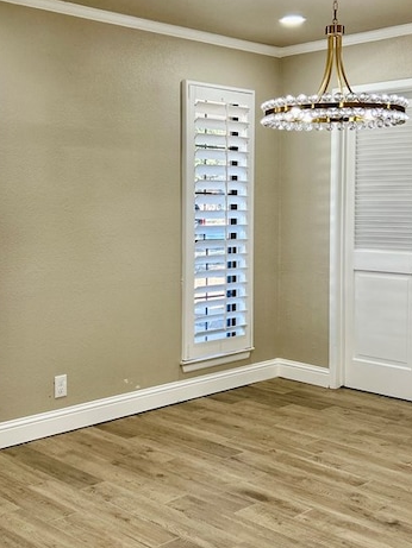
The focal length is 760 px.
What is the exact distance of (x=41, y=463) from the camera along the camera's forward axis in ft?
13.6

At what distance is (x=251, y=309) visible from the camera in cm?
577

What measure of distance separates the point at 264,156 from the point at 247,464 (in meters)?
2.56

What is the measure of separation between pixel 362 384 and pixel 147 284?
181cm

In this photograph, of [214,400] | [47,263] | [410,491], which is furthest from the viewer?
[214,400]

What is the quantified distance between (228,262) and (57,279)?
1.41 meters

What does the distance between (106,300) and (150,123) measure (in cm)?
121

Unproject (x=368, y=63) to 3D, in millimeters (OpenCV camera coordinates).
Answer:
(1156, -1500, 5304)

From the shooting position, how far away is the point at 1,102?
13.9 feet

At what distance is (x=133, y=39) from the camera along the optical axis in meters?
4.85

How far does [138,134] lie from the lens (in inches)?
194

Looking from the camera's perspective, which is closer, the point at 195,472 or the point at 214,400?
the point at 195,472

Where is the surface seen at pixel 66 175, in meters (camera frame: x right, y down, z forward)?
(-0.84, -0.60, 4.55)

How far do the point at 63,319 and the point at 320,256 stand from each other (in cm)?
209

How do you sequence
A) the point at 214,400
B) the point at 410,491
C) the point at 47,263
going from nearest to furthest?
the point at 410,491 → the point at 47,263 → the point at 214,400

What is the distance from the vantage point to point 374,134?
536 centimetres

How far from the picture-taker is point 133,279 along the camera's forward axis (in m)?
4.97

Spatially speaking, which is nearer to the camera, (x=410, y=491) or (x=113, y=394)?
(x=410, y=491)

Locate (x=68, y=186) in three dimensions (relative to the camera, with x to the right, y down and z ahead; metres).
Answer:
(-0.83, -0.53, 4.57)

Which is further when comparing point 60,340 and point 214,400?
point 214,400

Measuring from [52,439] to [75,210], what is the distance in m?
1.38

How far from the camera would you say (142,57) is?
4.90 m

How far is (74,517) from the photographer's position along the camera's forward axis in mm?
3438
